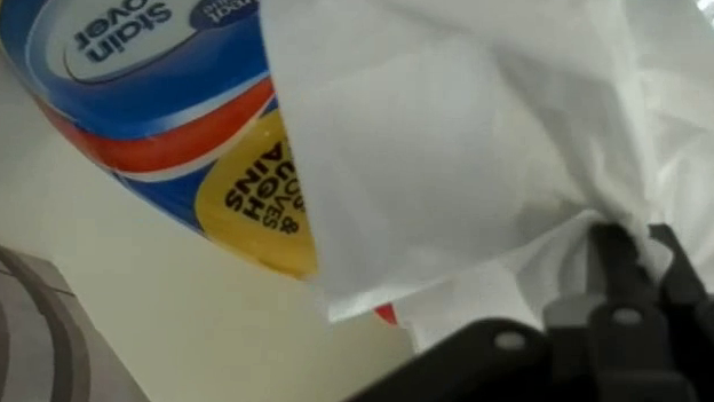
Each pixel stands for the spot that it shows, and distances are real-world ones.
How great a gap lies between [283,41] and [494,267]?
0.06 meters

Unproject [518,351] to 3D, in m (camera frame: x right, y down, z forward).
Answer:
(0.023, 0.021, 0.116)

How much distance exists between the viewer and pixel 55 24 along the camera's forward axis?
33.4cm

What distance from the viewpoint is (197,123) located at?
11.57 inches

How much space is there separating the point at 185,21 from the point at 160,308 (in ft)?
0.90

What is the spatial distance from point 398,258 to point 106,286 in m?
0.36

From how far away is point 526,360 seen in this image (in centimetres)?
11.4

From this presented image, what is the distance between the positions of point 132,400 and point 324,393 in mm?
363

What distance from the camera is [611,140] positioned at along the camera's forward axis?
0.509ft

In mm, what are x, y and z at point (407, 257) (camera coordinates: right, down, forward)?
(11, 12, 177)

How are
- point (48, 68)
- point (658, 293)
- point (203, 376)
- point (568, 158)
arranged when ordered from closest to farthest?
point (658, 293) → point (568, 158) → point (48, 68) → point (203, 376)

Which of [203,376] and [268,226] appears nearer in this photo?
[268,226]

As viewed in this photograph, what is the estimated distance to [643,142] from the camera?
0.15 metres

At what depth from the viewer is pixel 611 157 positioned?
15.6 centimetres

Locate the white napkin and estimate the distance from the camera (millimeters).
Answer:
(462, 58), 165 millimeters

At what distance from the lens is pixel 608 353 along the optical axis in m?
0.12

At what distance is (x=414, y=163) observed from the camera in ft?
0.57

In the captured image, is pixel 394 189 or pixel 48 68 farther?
pixel 48 68
